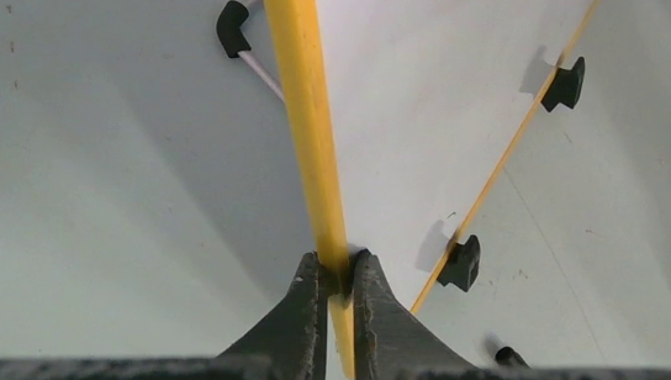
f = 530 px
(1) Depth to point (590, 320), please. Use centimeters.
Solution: approx. 32.2 centimeters
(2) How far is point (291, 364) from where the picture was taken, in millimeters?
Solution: approx. 76 millimeters
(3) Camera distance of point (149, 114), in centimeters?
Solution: approx. 22.1 centimeters
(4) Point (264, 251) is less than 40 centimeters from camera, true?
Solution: yes
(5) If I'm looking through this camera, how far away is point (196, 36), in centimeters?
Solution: approx. 23.8 centimeters
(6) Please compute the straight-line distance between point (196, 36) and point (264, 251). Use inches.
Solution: approx. 3.9 inches
